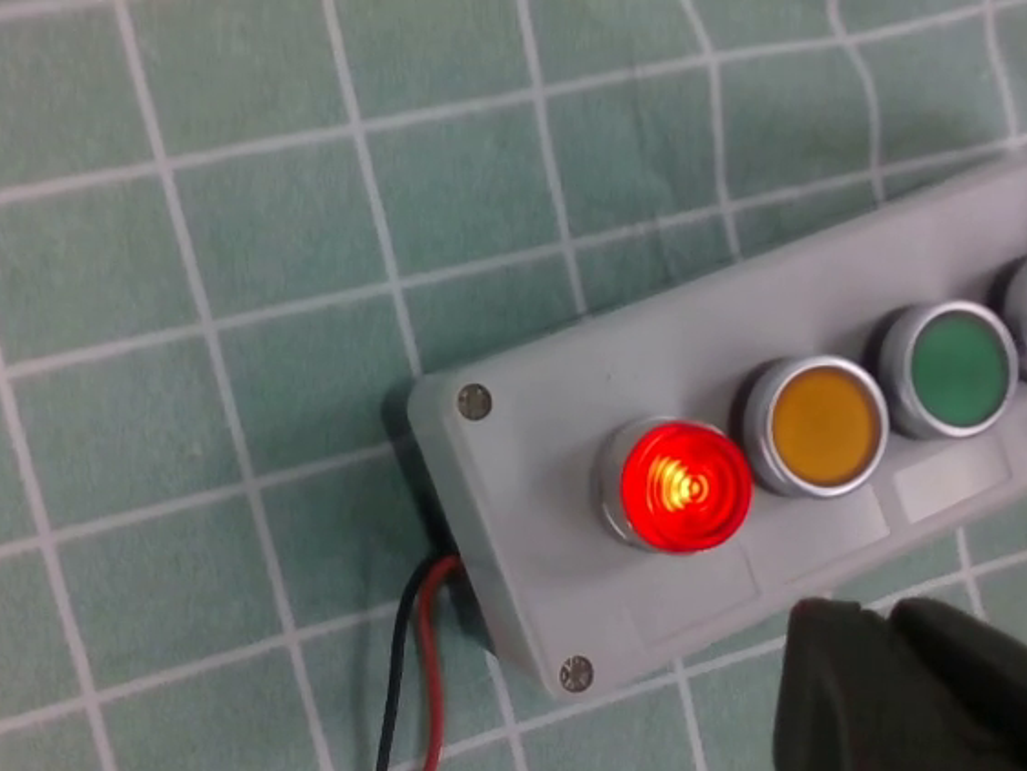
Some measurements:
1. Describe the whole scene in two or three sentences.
A grey control box with a row of round buttons lies at an angle on a green cloth with a pale grid pattern. A glowing red light, an amber button and a green button are visible, and another is cut off at the right edge. Black and red wires come out of the box's left end, and dark gripper fingers show at the lower right.
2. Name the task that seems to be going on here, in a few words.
Possibly pressing a button on a control box.
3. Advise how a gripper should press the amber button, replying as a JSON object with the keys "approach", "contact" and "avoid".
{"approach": "from directly above, with the fingers closed", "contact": "the centre of the amber cap, pushing gently straight down", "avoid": "touching the red light or green button on either side"}
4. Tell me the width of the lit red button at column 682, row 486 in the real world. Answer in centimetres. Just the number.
3
